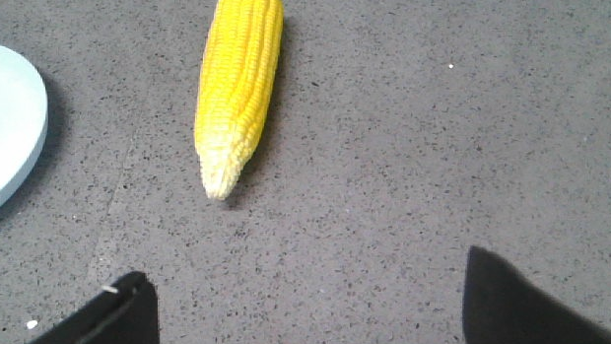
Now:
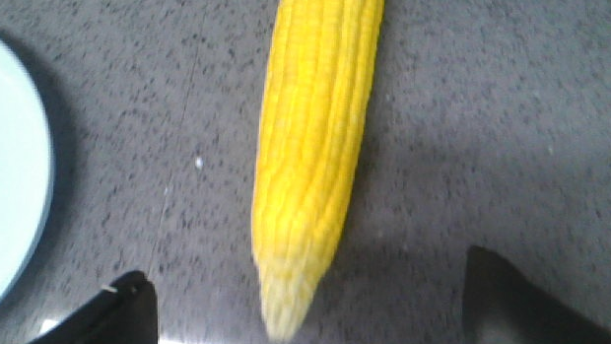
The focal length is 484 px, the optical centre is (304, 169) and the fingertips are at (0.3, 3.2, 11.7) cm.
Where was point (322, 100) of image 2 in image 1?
[240, 49]
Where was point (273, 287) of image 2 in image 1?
[210, 157]
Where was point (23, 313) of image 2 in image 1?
[10, 224]
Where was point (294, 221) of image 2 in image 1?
[223, 112]
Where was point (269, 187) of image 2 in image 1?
[206, 98]
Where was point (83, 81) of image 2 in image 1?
[73, 82]
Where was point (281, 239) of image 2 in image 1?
[214, 124]
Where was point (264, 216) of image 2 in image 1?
[203, 114]
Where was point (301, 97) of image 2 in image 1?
[226, 48]
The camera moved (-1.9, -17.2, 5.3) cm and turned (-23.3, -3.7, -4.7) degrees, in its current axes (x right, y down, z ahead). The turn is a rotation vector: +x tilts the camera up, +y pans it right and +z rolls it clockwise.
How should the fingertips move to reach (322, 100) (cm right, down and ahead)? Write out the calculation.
Match in image 1: (240, 49)
Lens distortion: small
Corrected for the turn = (240, 49) rotated by (23.3, 3.7, 4.7) degrees = (283, -202)
Shift in y = -202 - 100 = -302 px
Pixels from centre = -202 - 169 = -371 px
Depth = (focal length × move down - pixels from centre × move ahead) / shift = (484 × (-17.2) - (-371) × 5.3) / (-302) = (-8324.8 - (-1966.3)) / (-302) = -6358.5 / (-302) = 21.1 cm
Right of the camera = (x - centre x) × depth / focal length = (322 - 304) × 21.1 / 484 = 0.8 cm
Down from the camera = (y - centre y) × depth / focal length = (100 - 169) × 21.1 / 484 = -3.0 cm
Offset = (right, down, depth) - fingertips = (0.8, -3.0, 21.1) - (0.3, 3.2, 11.7) = (0.5, -6.2, 9.4) cm
Is that point where the fingertips would close? no
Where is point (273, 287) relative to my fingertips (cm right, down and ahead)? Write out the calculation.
Match in image 1: (210, 157)
Lens distortion: small
Corrected for the turn = (210, 157) rotated by (23.3, 3.7, 4.7) degrees = (245, -60)
Shift in y = -60 - 287 = -347 px
Pixels from centre = -60 - 169 = -229 px
Depth = (focal length × move down - pixels from centre × move ahead) / shift = (484 × (-17.2) - (-229) × 5.3) / (-347) = (-8324.8 - (-1213.7)) / (-347) = -7111.1 / (-347) = 20.5 cm
Right of the camera = (x - centre x) × depth / focal length = (273 - 304) × 20.5 / 484 = -1.3 cm
Down from the camera = (y - centre y) × depth / focal length = (287 - 169) × 20.5 / 484 = 5.0 cm
Offset = (right, down, depth) - fingertips = (-1.3, 5.0, 20.5) - (0.3, 3.2, 11.7) = (-1.6, 1.8, 8.8) cm
Is that point where the fingertips would close? no
